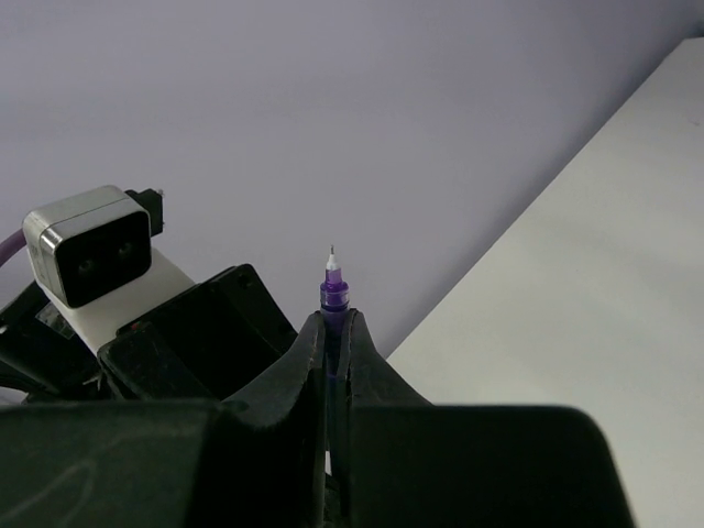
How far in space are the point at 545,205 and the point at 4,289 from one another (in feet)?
2.337

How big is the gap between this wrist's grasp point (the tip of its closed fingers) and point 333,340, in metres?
0.034

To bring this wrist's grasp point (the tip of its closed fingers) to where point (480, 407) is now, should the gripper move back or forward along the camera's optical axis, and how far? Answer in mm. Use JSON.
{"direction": "back", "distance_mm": 115}

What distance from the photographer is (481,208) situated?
2.077 feet

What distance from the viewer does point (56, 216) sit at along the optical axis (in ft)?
0.573

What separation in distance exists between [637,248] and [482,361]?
0.671 ft

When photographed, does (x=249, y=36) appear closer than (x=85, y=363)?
No

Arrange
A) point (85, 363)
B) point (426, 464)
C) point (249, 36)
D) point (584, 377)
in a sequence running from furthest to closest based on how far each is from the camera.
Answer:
point (249, 36), point (584, 377), point (85, 363), point (426, 464)

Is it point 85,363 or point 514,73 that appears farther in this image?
point 514,73

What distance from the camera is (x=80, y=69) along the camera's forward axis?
0.468m

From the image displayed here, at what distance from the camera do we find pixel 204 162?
53.6 cm

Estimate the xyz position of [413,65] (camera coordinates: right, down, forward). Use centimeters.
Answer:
(7.3, -25.1, 53.8)

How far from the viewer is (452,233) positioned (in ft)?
2.101

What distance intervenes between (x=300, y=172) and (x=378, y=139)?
11.0cm

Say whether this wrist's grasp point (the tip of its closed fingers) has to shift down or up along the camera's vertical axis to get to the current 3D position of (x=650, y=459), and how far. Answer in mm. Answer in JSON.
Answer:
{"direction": "down", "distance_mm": 127}

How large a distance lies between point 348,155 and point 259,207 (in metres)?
0.135

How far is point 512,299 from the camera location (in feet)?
1.761

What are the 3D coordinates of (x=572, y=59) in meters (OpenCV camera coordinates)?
(0.291, -0.275, 0.572)

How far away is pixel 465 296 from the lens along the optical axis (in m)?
0.609

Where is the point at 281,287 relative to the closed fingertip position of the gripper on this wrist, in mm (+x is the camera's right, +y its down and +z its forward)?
(-99, 10, 474)

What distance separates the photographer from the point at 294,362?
99 millimetres

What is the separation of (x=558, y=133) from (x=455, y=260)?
22.8 centimetres

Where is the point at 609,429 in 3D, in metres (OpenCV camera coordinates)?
(0.215, 0.136, 0.361)

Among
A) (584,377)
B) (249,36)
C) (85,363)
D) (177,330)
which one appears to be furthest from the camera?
(249,36)

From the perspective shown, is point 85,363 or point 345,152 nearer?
point 85,363

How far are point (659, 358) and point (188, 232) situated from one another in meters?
0.530

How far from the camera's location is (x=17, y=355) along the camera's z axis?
222 mm
